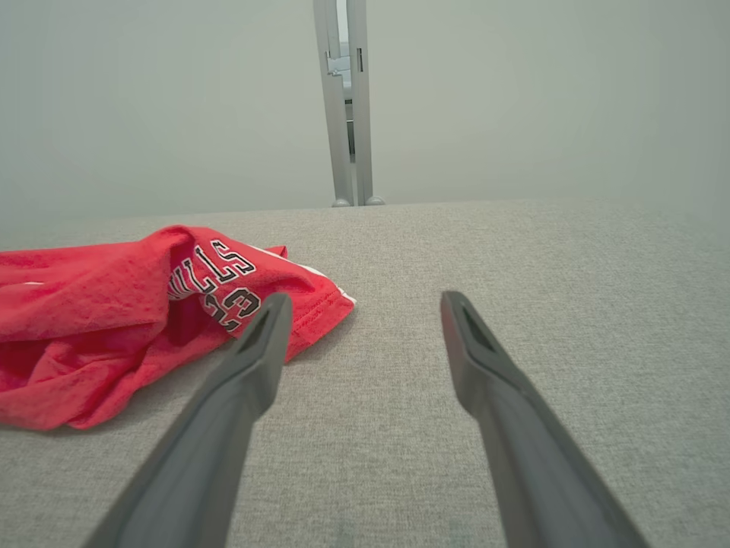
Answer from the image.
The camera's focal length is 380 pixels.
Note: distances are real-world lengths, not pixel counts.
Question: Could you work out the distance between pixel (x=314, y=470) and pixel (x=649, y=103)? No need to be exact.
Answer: 0.81m

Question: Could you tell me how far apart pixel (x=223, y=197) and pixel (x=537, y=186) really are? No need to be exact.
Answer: 0.64m

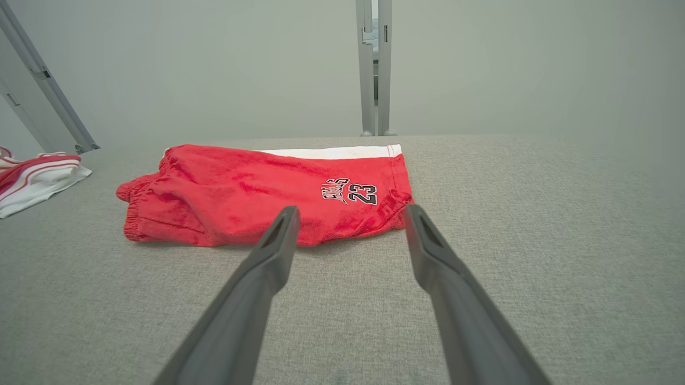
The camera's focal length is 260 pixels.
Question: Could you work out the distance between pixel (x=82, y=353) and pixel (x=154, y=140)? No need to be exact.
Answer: 0.88m

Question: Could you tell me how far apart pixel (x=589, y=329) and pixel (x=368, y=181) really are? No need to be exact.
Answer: 0.23m

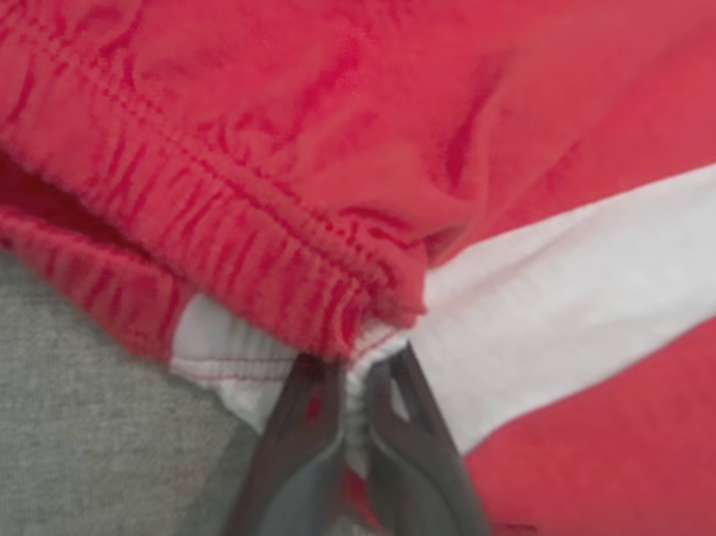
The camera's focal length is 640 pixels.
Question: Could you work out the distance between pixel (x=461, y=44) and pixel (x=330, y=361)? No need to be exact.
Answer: 0.07m

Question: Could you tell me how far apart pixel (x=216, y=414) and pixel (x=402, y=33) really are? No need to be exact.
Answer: 0.08m

